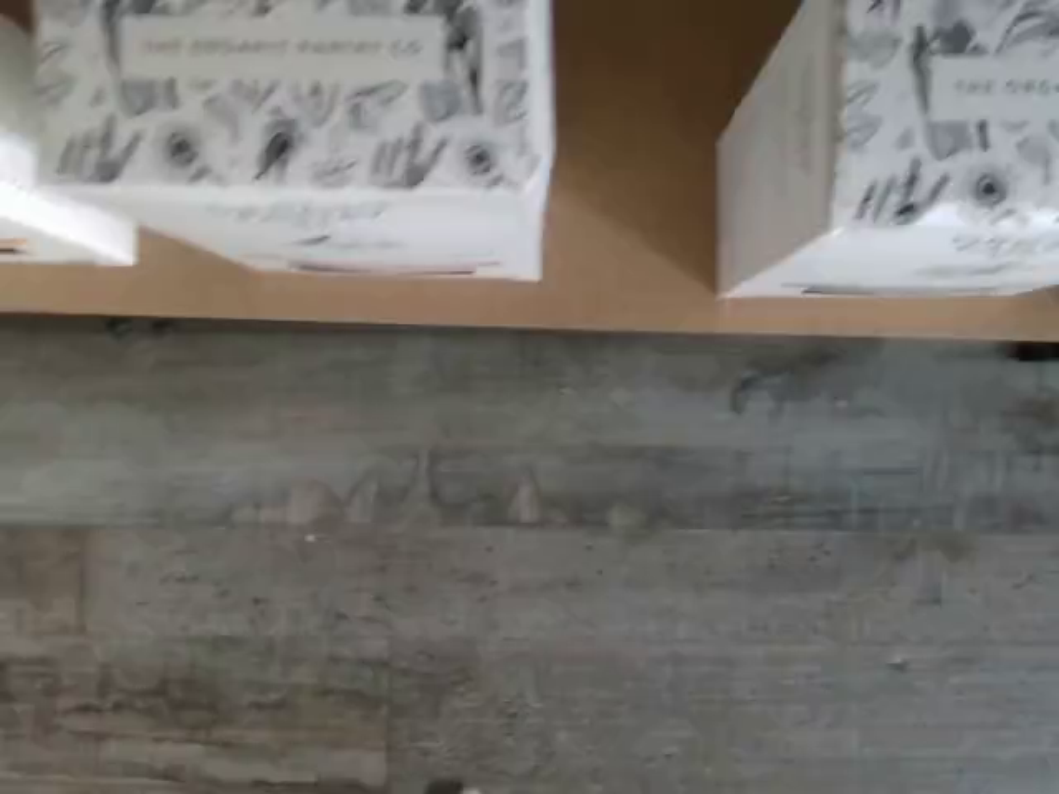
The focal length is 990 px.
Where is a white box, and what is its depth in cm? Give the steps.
Position in the image: (328, 136)
Endpoints: (45, 139), (553, 139)
Span in pixels = 553 - 45 = 508 px
True span: about 12.2 cm
Depth = focal length * true span / span in pixels = 990 * 12.2 / 508 = 23.8 cm
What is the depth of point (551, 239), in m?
0.420
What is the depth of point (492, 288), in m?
0.420
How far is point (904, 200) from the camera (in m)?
0.234
